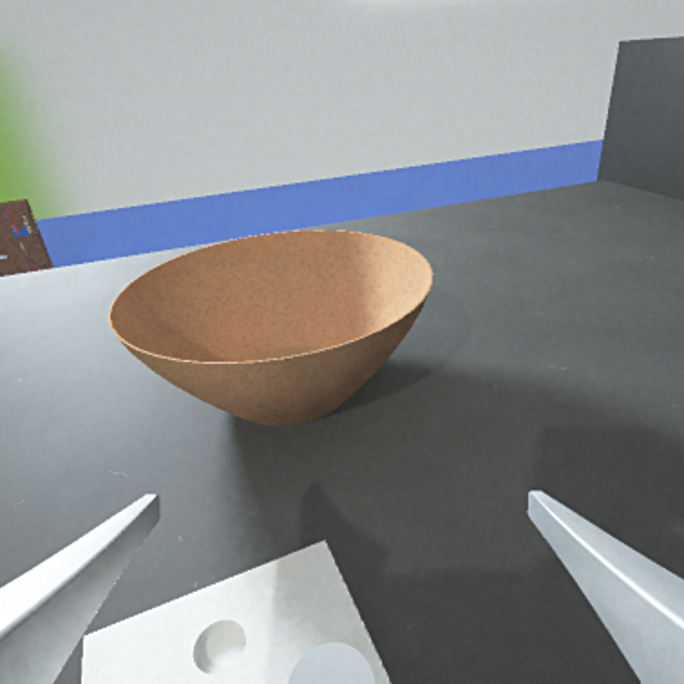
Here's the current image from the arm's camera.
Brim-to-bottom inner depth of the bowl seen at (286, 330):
65 mm
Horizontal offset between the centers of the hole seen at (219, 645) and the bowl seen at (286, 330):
158 mm
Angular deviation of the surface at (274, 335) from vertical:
40°
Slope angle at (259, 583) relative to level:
0°
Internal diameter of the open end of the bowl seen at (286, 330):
165 mm
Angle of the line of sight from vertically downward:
60°
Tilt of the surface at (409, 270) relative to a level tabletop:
66°
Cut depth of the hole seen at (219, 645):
5 mm
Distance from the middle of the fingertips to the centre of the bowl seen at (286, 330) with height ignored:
153 mm
